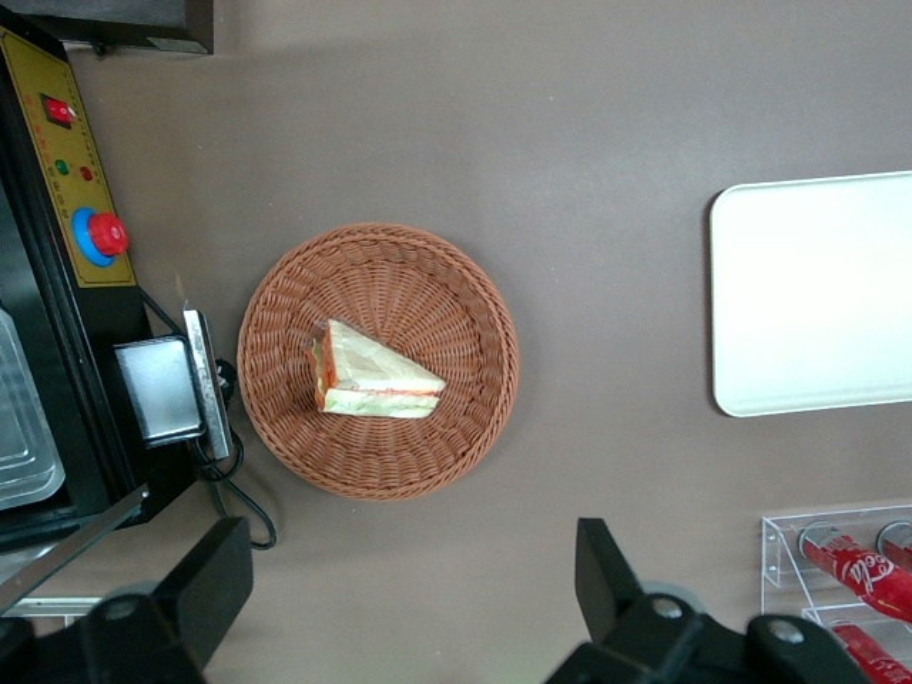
Query: What's the length of the vector from the cream rectangular tray at (818, 294) to the round reddish-brown wicker basket at (470, 285)? Measure in meters.
Result: 0.406 m.
Query: Distance of the cream rectangular tray at (818, 294) from the lens? Measure in meters.
Result: 0.632 m.
Query: Could you tell me whether the round reddish-brown wicker basket at (470, 285) would fit into a gap 0.6 m wide? Write 1 for yes and 0 for no.
Result: 1
Query: I'd like the distance from the camera to the sandwich at (375, 379). Measure in meters.
Result: 0.522 m.
Query: How far is the round reddish-brown wicker basket at (470, 285) from me, looking through this camera? Measure in meters.
Result: 0.571 m.
